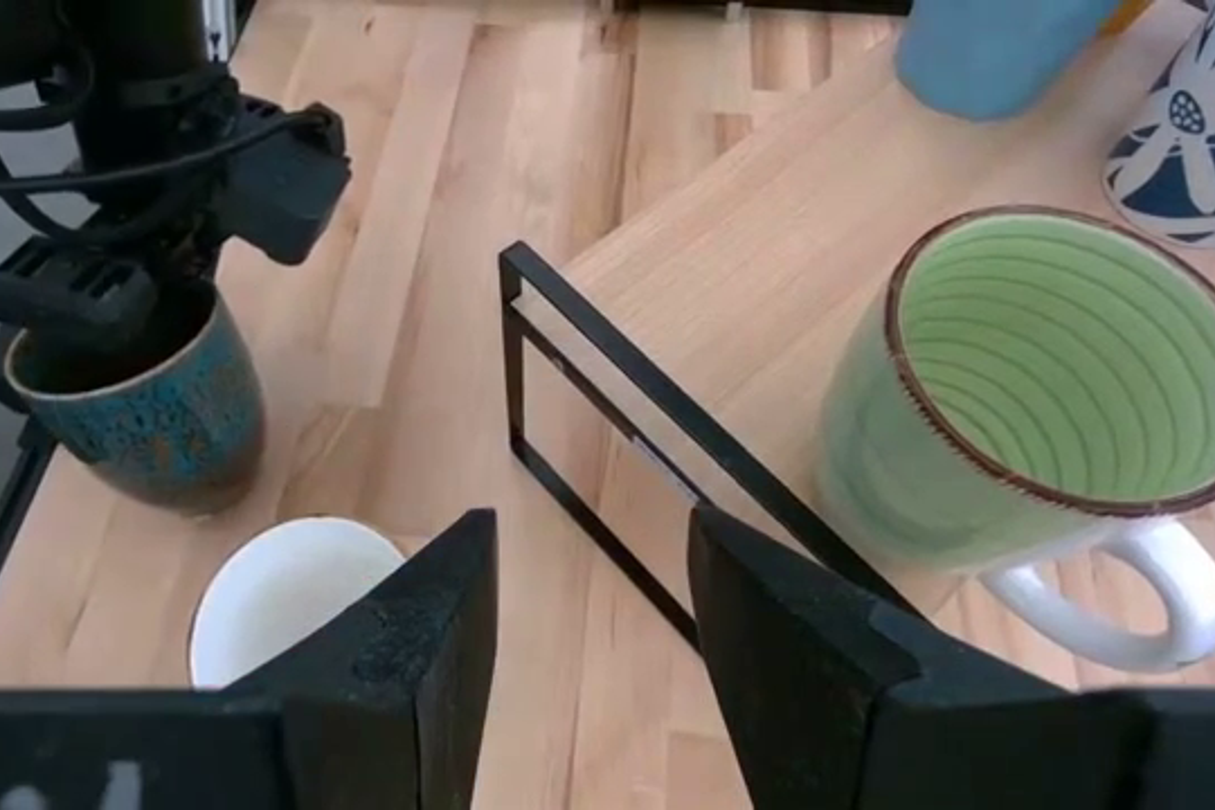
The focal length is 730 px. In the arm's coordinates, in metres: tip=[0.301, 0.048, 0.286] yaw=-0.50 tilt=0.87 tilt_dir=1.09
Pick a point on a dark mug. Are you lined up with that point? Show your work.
Dark mug: pixel (149, 408)
Spot straight below the gripper: (567, 730)
Gap right in the picture ≈ -0.175 m
Gap up in the picture ≈ 0.112 m
Picture right, in the arm's axes = (cos(yaw), sin(yaw)) = (cos(-0.50), sin(-0.50)) = (0.878, -0.479)
Picture up, in the arm's axes = (-sin(yaw), cos(yaw)) = (0.479, 0.878)
Move = gap right * picture right + gap up * picture up = -0.175 * (0.878, -0.479) + 0.112 * (0.479, 0.878) = (-0.100, 0.182) m
Target = tip + move = (0.301, 0.048) + (-0.100, 0.182) = (0.201, 0.230) m
Distance to move = sqrt((-0.100)^2 + 0.182^2) = 0.208 m
Lined up (within 0.02 m)? 0.208 >= 0.02, so no
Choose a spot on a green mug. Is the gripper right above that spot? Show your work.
Green mug: pixel (1040, 412)
Spot straight below the gripper: (567, 730)
Gap right in the picture ≈ 0.143 m
Gap up in the picture ≈ 0.069 m
Picture right, in the arm's axes = (cos(yaw), sin(yaw)) = (cos(-0.50), sin(-0.50)) = (0.878, -0.479)
Picture up, in the arm's axes = (-sin(yaw), cos(yaw)) = (0.479, 0.878)
Move = gap right * picture right + gap up * picture up = 0.143 * (0.878, -0.479) + 0.069 * (0.479, 0.878) = (0.159, -0.008) m
Target = tip + move = (0.301, 0.048) + (0.159, -0.008) = (0.460, 0.040) m
Distance to move = sqrt(0.159^2 + (-0.008)^2) = 0.159 m
Lined up (within 0.02 m)? 0.159 >= 0.02, so no
